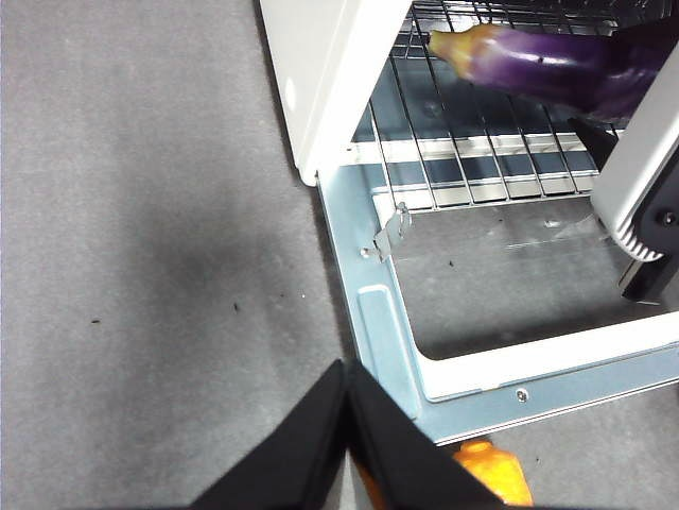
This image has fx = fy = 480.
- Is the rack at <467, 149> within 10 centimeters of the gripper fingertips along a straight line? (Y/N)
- N
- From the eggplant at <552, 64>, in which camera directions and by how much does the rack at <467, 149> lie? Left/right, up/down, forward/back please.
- 2.7 centimeters left; 2.9 centimeters down; 6.9 centimeters forward
